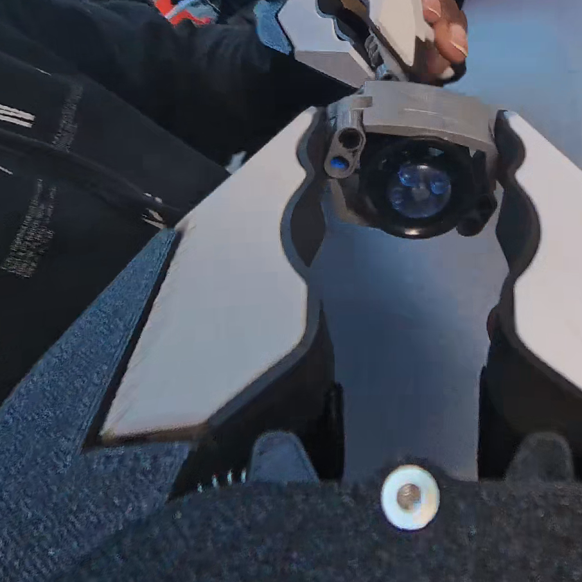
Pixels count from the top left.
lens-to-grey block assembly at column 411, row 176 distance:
5.0 inches.
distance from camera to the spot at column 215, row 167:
15.7 inches.
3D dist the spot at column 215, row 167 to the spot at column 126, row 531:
14.1 inches.
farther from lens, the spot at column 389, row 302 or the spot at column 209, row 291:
The spot at column 389, row 302.
